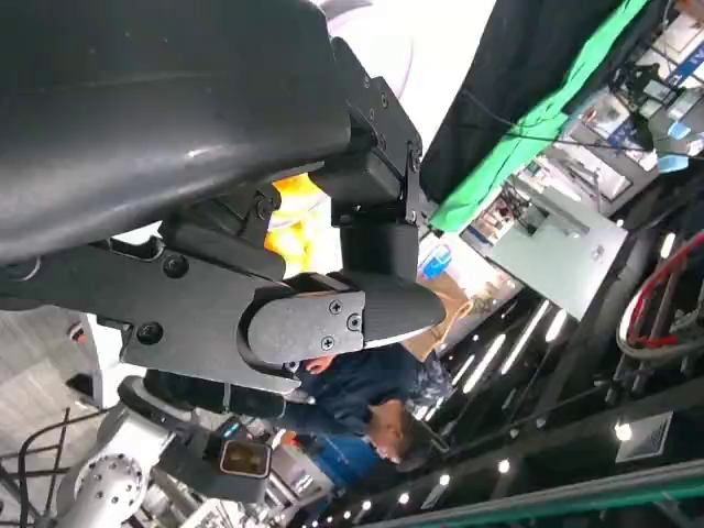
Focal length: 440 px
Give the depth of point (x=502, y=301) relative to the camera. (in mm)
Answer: About 6760 mm
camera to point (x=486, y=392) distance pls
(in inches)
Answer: About 214.9 in
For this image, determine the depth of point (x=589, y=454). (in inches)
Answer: About 143.1 in
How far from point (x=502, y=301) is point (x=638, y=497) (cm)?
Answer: About 411.9 cm
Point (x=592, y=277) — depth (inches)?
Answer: About 55.7 in
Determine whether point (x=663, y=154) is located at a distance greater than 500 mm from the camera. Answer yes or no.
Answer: Yes
